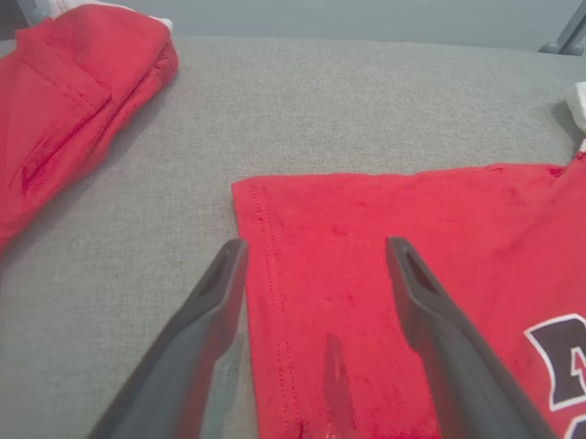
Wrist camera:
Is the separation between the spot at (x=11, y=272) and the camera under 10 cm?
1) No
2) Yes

1) No

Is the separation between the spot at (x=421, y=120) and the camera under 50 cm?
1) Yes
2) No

1) Yes

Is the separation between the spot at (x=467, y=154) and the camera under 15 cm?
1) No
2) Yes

1) No

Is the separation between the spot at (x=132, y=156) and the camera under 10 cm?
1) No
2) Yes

1) No

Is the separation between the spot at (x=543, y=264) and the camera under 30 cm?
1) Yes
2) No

1) Yes

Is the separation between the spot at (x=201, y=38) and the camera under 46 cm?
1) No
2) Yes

2) Yes

